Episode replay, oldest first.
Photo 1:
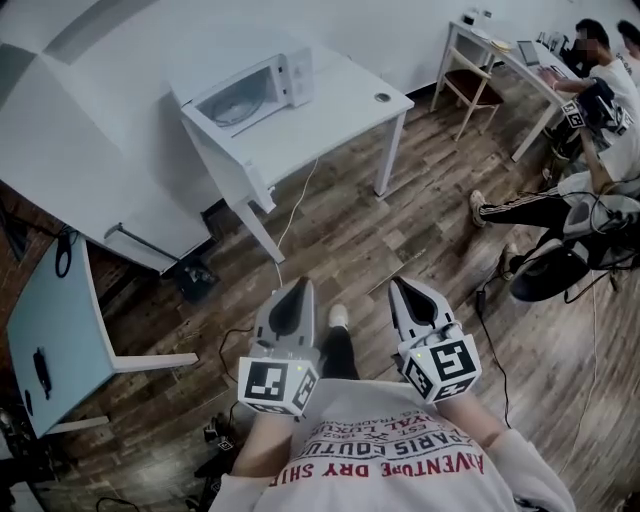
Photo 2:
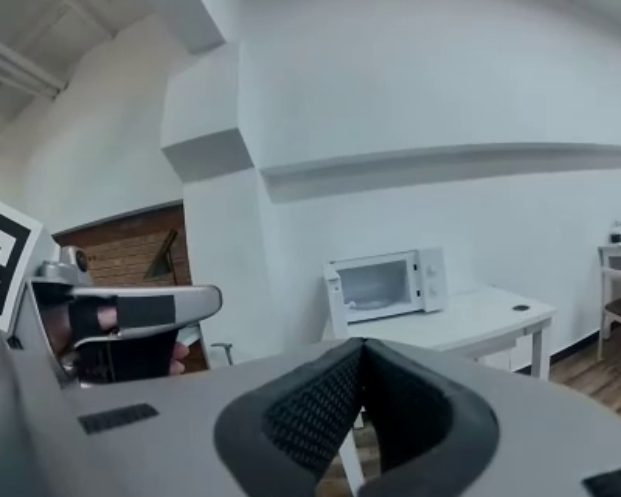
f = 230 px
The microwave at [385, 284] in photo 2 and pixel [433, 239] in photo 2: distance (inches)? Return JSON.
{"result_in": 15.4}
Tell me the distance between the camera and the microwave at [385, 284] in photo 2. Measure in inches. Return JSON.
{"result_in": 38.0}
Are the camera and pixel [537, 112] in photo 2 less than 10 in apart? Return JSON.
{"result": false}
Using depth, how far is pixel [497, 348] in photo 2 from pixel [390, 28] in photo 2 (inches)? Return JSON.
{"result_in": 63.6}
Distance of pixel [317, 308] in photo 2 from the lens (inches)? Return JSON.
{"result_in": 48.2}
